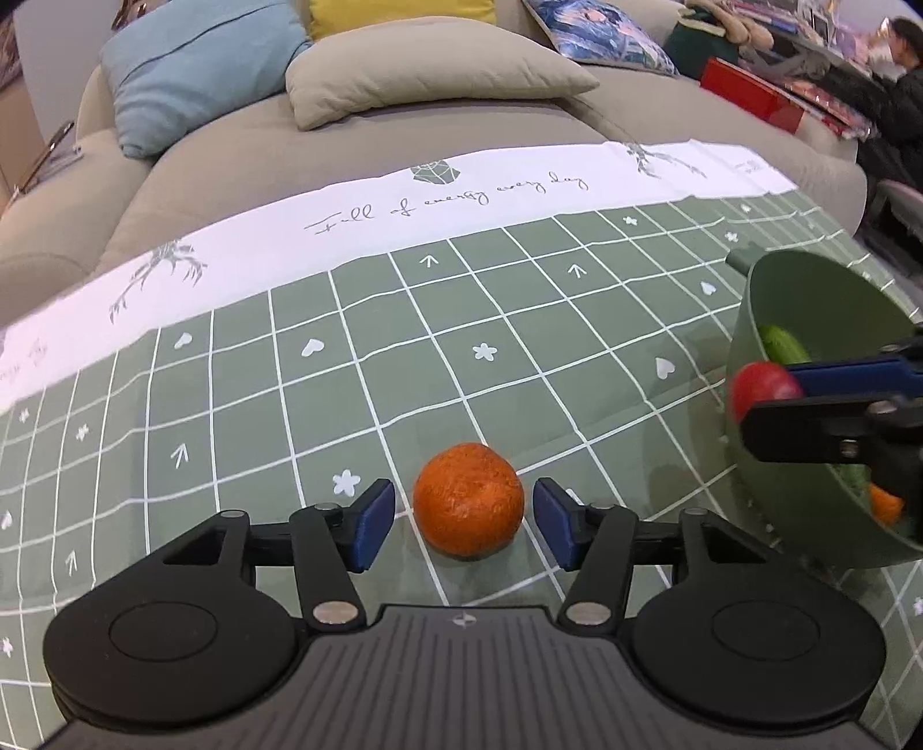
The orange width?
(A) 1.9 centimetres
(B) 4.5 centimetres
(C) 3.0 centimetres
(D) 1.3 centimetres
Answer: (B)
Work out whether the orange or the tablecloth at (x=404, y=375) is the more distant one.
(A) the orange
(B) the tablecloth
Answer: (B)
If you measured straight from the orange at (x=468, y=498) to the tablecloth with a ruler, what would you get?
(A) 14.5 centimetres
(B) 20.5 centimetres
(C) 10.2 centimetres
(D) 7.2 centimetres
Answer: (C)
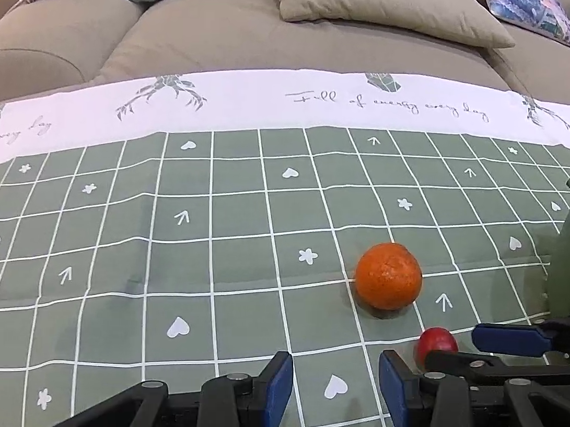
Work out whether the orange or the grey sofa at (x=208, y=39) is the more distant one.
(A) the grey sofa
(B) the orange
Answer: (A)
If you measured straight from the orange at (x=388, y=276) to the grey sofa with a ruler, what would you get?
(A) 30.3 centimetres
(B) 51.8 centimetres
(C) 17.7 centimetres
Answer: (B)
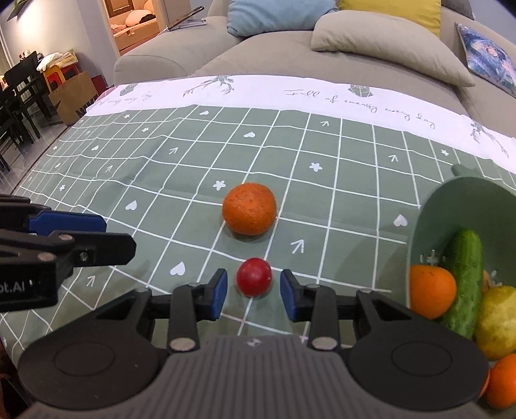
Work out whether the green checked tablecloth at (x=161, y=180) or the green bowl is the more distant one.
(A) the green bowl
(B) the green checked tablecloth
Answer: (B)
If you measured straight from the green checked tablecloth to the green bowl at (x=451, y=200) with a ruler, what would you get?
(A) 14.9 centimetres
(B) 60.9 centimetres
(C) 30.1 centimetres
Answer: (C)
